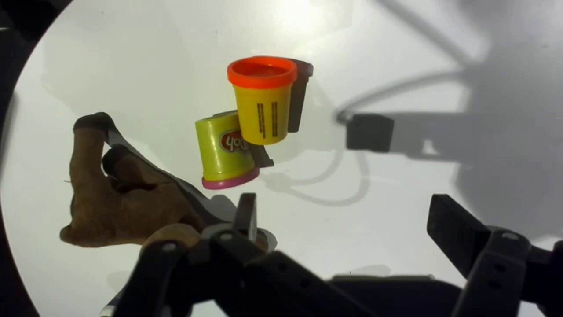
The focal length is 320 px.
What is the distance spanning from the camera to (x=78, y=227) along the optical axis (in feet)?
0.890

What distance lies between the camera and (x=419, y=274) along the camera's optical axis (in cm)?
30.4

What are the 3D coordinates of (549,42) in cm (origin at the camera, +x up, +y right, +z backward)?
(7.4, 16.6, -20.1)

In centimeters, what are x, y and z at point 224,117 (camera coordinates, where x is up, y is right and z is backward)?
(3.4, -4.6, -25.5)

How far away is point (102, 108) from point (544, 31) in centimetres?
36.9

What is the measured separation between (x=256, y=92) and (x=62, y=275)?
471 mm

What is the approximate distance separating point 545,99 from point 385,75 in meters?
0.103

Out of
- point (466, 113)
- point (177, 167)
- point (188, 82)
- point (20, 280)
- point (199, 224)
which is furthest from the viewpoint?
point (20, 280)

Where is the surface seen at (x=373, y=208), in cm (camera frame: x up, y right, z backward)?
(-4.3, 8.1, -28.7)

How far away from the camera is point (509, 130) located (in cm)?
22.9

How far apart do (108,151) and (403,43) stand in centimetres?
29.2

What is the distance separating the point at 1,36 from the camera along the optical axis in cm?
32.3

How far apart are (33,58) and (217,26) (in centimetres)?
21.4

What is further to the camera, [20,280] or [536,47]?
[20,280]

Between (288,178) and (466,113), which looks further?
(288,178)

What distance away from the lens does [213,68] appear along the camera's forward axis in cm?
27.4

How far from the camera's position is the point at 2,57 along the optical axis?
0.337 metres

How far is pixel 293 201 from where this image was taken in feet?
1.011

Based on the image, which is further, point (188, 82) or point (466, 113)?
point (188, 82)

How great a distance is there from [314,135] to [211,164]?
89 mm

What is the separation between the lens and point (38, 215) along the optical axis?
0.441 meters

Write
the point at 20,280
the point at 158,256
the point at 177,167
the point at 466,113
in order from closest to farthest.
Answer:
the point at 158,256 < the point at 466,113 < the point at 177,167 < the point at 20,280

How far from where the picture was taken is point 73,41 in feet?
0.998
